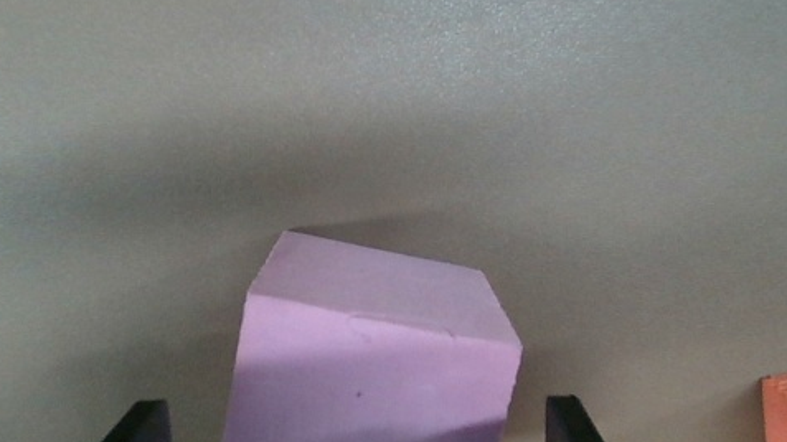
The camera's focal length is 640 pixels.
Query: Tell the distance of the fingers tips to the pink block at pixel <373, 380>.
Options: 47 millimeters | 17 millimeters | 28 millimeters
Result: 28 millimeters
